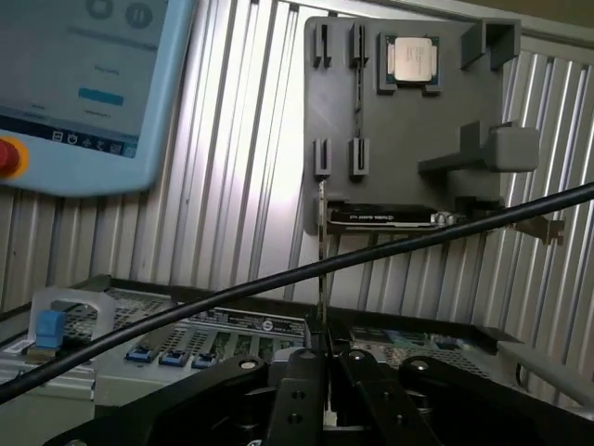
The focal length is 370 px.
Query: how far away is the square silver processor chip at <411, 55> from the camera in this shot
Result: 35.5 centimetres
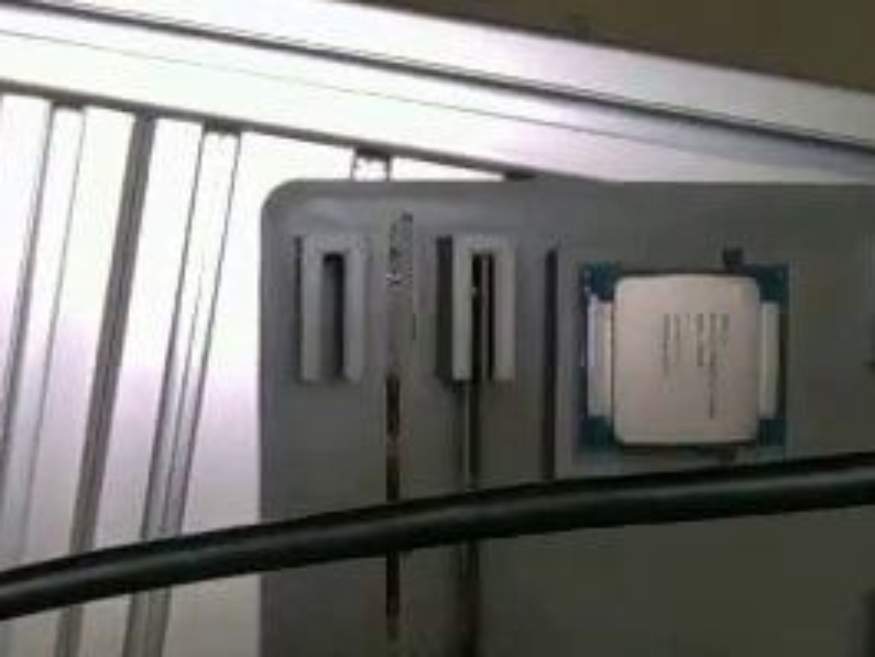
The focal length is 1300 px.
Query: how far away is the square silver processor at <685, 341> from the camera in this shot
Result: 32.4 centimetres
